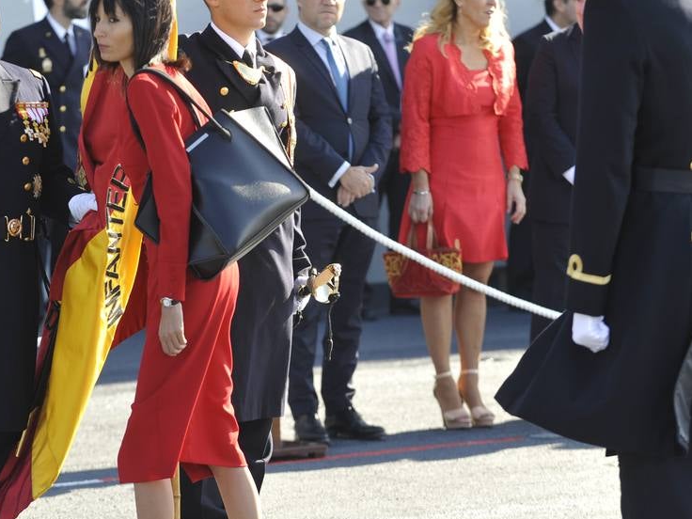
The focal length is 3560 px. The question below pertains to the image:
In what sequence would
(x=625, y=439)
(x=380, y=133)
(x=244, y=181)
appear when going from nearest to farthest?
(x=625, y=439)
(x=244, y=181)
(x=380, y=133)

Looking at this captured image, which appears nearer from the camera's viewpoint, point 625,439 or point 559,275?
point 625,439

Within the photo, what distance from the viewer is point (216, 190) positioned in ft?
31.9

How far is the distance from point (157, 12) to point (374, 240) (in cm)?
579

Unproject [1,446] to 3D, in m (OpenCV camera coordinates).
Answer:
(-1.06, 0.57, 10.93)

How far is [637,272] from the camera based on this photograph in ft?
27.3

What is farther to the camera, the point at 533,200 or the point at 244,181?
the point at 533,200

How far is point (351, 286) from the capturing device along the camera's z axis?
1648cm

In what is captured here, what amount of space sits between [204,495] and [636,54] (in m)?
3.40

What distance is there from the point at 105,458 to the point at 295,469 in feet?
4.08

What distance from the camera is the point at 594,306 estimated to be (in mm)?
8254

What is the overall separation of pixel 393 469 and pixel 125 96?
5.13 metres

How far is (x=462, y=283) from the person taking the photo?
16.6 m

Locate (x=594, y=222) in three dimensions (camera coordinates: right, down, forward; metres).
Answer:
(0.57, -0.09, 8.23)

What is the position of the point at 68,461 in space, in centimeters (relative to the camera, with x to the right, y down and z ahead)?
(-124, 90, 1590)

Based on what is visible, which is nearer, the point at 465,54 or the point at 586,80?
the point at 586,80

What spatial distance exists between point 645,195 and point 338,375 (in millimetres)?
8076

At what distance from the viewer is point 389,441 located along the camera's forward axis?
16.5 m

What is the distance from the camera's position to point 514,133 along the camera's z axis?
17.1m

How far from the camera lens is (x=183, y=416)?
968cm

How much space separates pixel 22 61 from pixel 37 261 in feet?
38.4

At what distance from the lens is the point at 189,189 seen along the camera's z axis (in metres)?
9.67

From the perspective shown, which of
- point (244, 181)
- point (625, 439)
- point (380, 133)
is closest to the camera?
point (625, 439)
